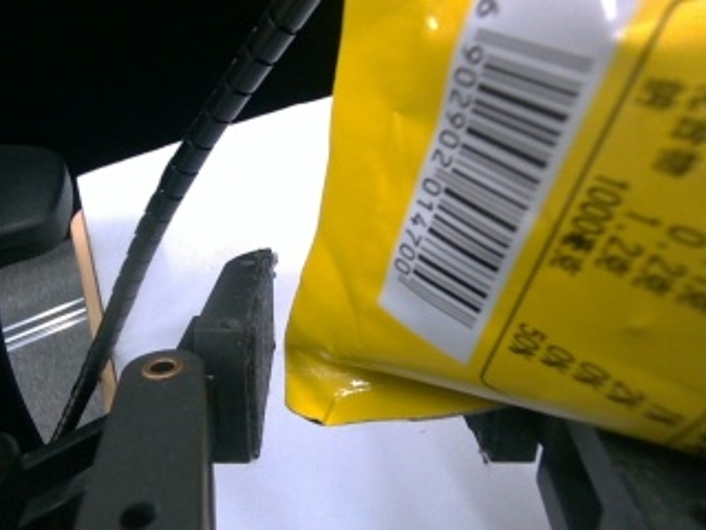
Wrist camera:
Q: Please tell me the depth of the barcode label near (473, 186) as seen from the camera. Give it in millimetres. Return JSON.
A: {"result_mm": 56}
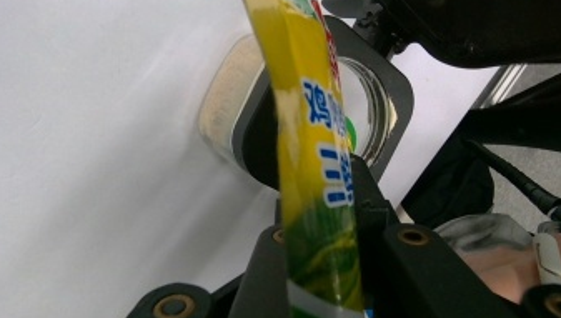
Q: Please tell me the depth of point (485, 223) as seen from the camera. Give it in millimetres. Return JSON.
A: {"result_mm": 376}
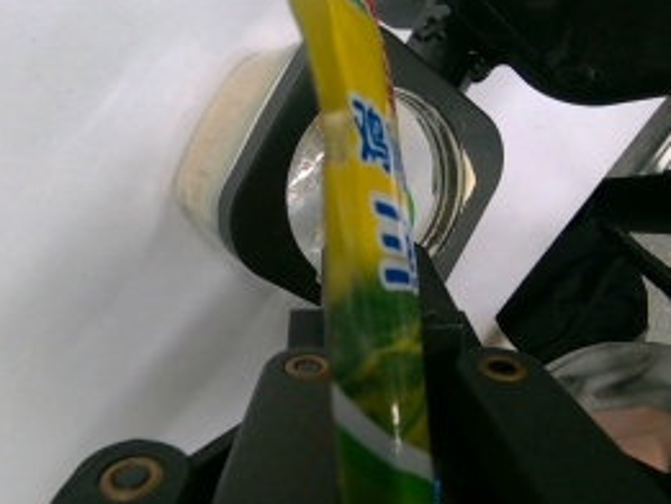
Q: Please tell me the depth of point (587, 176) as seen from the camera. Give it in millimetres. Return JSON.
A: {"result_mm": 307}
